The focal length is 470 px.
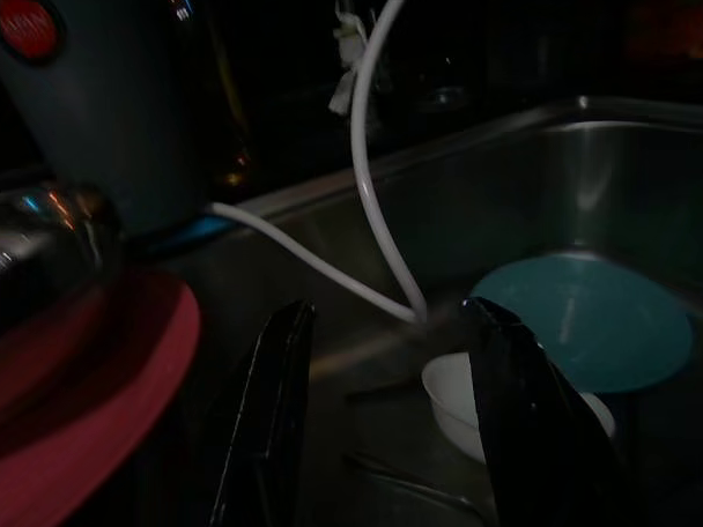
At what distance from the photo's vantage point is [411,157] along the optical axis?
1.554 feet

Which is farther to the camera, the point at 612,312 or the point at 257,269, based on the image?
the point at 612,312

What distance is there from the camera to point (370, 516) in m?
0.378

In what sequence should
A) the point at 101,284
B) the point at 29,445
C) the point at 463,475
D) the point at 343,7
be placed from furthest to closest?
the point at 343,7, the point at 463,475, the point at 101,284, the point at 29,445

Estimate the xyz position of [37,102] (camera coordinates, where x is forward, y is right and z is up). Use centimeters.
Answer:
(31.9, -21.1, 10.9)

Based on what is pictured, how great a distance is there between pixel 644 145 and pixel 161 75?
0.452 metres

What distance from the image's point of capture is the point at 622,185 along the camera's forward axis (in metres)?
0.499

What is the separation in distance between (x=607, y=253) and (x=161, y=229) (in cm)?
47.4

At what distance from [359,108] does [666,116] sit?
1.077 ft

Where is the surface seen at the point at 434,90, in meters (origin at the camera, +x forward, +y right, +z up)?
(0.544, 0.095, 0.200)

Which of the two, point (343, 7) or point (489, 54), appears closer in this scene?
point (343, 7)

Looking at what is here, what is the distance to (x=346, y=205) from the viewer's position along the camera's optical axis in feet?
1.478

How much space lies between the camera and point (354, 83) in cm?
45.6

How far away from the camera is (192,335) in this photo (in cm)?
20.9

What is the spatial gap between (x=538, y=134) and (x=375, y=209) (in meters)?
0.280

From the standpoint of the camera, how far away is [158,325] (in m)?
0.227

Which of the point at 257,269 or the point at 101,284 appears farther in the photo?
the point at 257,269

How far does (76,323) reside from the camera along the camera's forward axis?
20.0 cm

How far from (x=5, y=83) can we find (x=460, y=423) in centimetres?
40.4

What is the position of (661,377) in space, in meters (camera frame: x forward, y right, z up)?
(0.410, 0.270, -0.099)

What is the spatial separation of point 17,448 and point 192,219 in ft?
0.793

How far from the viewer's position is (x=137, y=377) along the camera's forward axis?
205mm

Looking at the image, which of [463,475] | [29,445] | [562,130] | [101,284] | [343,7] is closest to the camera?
[29,445]
